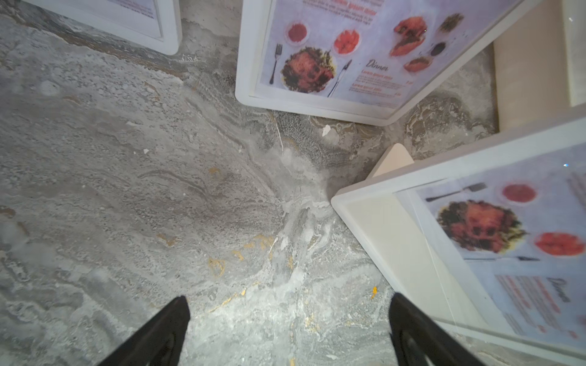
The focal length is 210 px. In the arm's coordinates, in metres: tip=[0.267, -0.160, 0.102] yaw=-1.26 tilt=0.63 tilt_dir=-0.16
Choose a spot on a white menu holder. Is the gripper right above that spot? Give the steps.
White menu holder: at (373, 212)
Going straight down, the gripper lands at: (256, 258)
Offset right in the image ~ 0.092 m
Offset up in the image ~ 0.037 m
Image right, in the arm's axes = (cos(yaw), sin(yaw)) = (cos(-1.26), sin(-1.26)) = (0.306, -0.952)
Image up, in the arm's axes = (-sin(yaw), cos(yaw)) = (0.952, 0.306)
Move = offset right * image right + offset up * image up = 0.092 * (0.306, -0.952) + 0.037 * (0.952, 0.306) = (0.063, -0.076) m
Goal = tip + move = (0.267, -0.160) + (0.063, -0.076) = (0.330, -0.236) m
Distance to move = sqrt(0.063**2 + (-0.076)**2) = 0.099 m
Lined up (within 0.02 m)? 0.099 >= 0.02, so no
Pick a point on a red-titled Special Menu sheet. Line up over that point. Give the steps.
Red-titled Special Menu sheet: at (361, 51)
Going straight down, the gripper lands at: (256, 258)
Offset right in the image ~ 0.059 m
Offset up in the image ~ 0.141 m
Image right, in the arm's axes = (cos(yaw), sin(yaw)) = (cos(-1.26), sin(-1.26)) = (0.306, -0.952)
Image up, in the arm's axes = (-sin(yaw), cos(yaw)) = (0.952, 0.306)
Move = offset right * image right + offset up * image up = 0.059 * (0.306, -0.952) + 0.141 * (0.952, 0.306) = (0.152, -0.013) m
Goal = tip + move = (0.267, -0.160) + (0.152, -0.013) = (0.419, -0.173) m
Distance to move = sqrt(0.152**2 + (-0.013)**2) = 0.153 m
Lined up before the move (within 0.02 m)? 0.153 >= 0.02, so no
